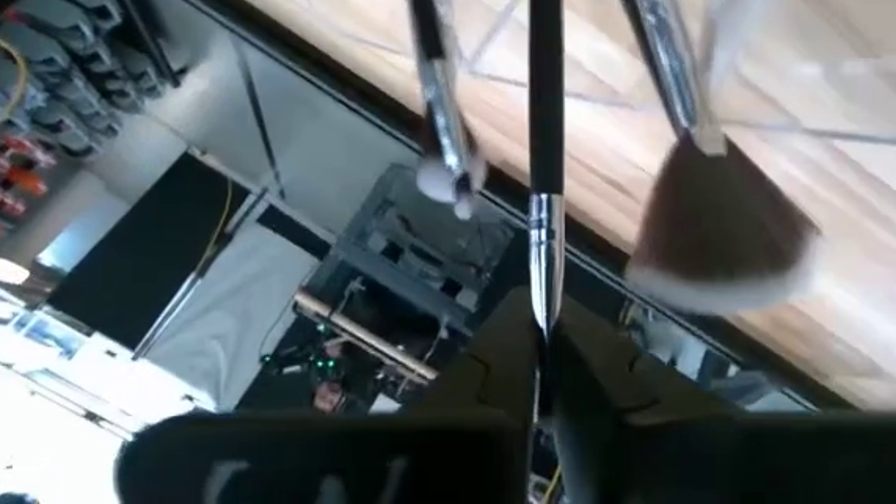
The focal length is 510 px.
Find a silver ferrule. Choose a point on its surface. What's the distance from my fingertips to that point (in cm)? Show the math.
Where the fingertips would meet: pixel (540, 315), depth ~ 11.0 cm
Silver ferrule: pixel (546, 211), depth ~ 9.0 cm
Ahead = object depth - fingertip depth = 9.0 - 11.0 = -2.0 cm
Right of the fingertips ~ -0.1 cm
Down from the fingertips ~ -2.2 cm
Total distance = sqrt(ahead**2 + right**2 + down**2) = sqrt((-2.0)**2 + (-0.1)**2 + (-2.2)**2) = 3.0 cm
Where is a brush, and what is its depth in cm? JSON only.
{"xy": [721, 261], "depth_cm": 9.2}
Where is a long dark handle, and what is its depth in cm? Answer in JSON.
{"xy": [546, 148], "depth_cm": 9.2}
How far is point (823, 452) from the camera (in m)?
0.04
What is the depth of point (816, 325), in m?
0.32
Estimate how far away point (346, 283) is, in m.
2.57
